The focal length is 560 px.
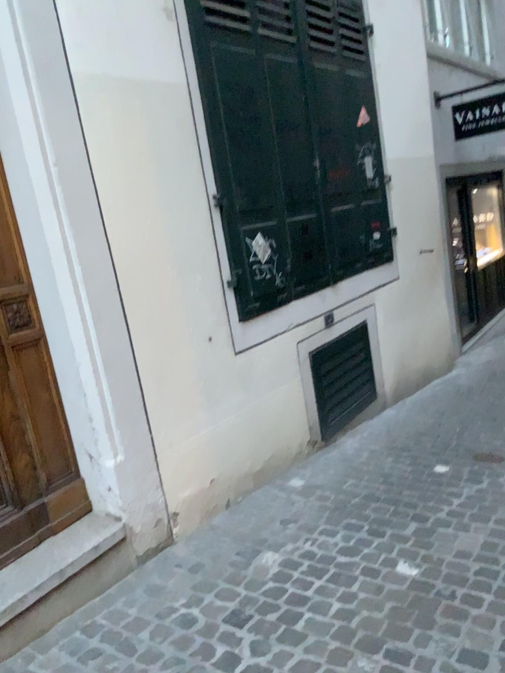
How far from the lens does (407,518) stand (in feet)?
8.91

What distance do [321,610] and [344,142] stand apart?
3.18 m

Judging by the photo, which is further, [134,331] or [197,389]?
[197,389]

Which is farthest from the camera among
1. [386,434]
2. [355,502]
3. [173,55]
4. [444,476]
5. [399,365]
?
[399,365]

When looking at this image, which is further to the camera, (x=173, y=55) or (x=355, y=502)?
(x=355, y=502)

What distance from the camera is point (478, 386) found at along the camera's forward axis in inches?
191

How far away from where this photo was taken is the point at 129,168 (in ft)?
8.13

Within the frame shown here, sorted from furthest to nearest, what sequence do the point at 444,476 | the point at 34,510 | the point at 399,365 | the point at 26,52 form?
the point at 399,365
the point at 444,476
the point at 34,510
the point at 26,52

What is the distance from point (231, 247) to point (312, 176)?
1012 mm

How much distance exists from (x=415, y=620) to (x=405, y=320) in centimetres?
324

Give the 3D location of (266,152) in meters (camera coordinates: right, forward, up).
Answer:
(0.08, 3.28, 1.04)

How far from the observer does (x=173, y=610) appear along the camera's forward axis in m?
2.13

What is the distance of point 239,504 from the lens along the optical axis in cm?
301

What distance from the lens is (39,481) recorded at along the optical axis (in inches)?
92.6

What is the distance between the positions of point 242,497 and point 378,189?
110 inches

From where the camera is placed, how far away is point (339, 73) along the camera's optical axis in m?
4.06

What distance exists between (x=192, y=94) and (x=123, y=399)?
1560 mm

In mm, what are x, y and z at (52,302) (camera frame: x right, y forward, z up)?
(-836, 2342, 113)

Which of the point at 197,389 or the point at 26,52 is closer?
the point at 26,52

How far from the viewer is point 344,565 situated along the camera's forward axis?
2.34 meters

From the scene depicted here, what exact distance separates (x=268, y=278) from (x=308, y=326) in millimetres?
520

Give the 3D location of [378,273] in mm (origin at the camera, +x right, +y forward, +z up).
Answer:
(1035, 4516, 452)

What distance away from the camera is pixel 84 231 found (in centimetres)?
229
